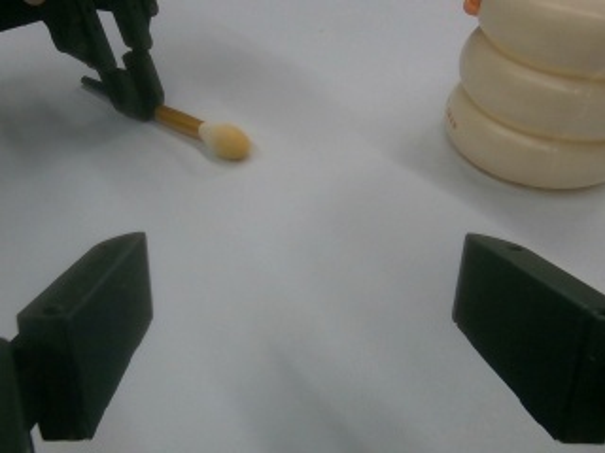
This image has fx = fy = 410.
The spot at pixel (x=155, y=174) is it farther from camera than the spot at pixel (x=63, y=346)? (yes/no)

yes

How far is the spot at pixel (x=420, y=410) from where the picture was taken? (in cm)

around 16.3 centimetres

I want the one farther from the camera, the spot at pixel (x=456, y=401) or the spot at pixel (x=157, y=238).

the spot at pixel (x=157, y=238)

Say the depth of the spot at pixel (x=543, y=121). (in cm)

around 20.8 centimetres

